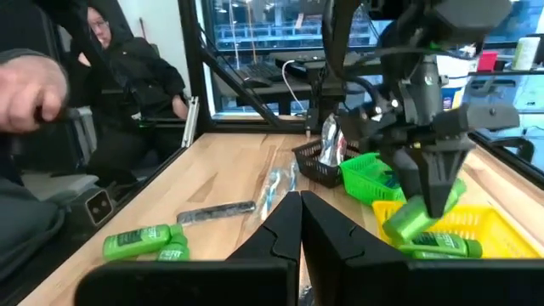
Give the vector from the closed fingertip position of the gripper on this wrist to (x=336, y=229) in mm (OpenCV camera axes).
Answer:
(5, 1, -38)

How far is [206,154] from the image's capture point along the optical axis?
688mm

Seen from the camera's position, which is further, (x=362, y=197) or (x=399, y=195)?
(x=362, y=197)

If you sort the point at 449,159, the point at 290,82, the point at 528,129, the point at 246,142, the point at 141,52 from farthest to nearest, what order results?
the point at 528,129
the point at 141,52
the point at 290,82
the point at 246,142
the point at 449,159

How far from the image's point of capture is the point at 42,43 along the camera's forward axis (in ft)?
6.808

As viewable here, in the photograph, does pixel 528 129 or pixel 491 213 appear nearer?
pixel 491 213

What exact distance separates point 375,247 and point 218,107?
2.834ft

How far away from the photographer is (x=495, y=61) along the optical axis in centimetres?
205.5

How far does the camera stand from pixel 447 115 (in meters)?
0.240

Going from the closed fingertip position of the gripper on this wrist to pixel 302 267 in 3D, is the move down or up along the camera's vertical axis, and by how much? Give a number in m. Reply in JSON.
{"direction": "down", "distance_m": 0.129}

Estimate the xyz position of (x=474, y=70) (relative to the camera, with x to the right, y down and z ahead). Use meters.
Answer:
(1.515, -0.632, 2.098)

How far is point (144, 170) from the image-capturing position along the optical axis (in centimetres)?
149.5

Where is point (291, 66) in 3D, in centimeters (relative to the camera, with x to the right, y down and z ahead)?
(6.2, -37.7, 120.1)

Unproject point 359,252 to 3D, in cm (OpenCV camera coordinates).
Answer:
(1.8, 2.2, 6.0)

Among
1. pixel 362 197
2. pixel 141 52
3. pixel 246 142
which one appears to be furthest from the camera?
pixel 141 52

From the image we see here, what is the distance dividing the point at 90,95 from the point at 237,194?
1443 millimetres

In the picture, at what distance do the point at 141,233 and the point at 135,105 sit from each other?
0.605 meters

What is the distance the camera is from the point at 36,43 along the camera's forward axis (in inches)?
81.89

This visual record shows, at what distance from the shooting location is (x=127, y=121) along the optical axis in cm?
87.5

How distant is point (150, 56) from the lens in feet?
5.588

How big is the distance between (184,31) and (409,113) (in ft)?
2.145

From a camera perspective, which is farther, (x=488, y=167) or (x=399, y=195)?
(x=488, y=167)

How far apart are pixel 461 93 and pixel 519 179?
19.6cm

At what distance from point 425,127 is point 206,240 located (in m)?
0.320

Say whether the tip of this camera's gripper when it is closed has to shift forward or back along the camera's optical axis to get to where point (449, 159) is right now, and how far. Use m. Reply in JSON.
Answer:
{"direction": "forward", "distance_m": 0.149}

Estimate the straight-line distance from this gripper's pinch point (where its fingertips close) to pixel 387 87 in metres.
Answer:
0.215

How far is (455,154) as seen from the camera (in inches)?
10.10
